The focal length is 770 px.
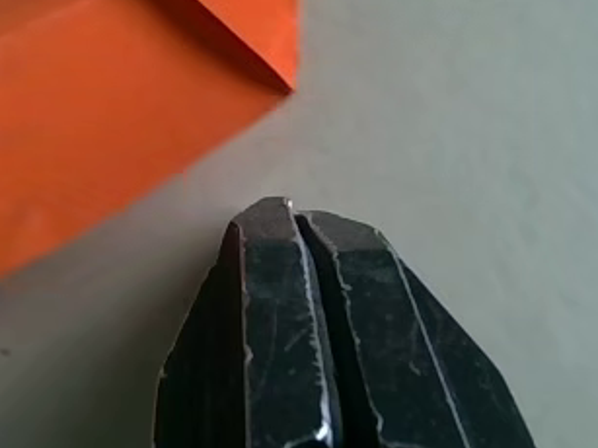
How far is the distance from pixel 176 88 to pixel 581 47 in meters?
0.071

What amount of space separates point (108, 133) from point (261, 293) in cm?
4.4

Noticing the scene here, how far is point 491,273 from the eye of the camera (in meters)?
0.111

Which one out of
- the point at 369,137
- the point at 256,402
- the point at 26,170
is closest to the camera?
the point at 256,402

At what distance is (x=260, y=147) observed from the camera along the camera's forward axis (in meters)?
0.119

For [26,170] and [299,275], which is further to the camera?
[26,170]

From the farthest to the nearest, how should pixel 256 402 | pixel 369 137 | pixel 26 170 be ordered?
pixel 369 137 → pixel 26 170 → pixel 256 402

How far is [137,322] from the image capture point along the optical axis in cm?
10.5

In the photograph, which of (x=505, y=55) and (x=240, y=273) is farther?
(x=505, y=55)

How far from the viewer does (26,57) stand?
100 mm

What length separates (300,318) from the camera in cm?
6.9

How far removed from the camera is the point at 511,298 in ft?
0.357

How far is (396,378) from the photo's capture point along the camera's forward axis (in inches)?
2.58

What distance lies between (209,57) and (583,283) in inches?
2.46

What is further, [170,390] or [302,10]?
[302,10]

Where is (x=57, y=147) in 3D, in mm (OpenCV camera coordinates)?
(-32, -10, 100)

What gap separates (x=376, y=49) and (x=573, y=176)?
3.7 centimetres

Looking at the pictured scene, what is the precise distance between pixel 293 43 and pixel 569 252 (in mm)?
52

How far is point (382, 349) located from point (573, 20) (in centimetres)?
9.2

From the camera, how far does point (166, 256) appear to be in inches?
4.30

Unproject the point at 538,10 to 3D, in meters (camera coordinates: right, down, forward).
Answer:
(0.043, -0.038, 0.135)

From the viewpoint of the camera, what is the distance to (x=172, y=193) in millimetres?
112

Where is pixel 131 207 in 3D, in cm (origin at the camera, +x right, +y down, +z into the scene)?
(-2.4, -0.2, 11.0)
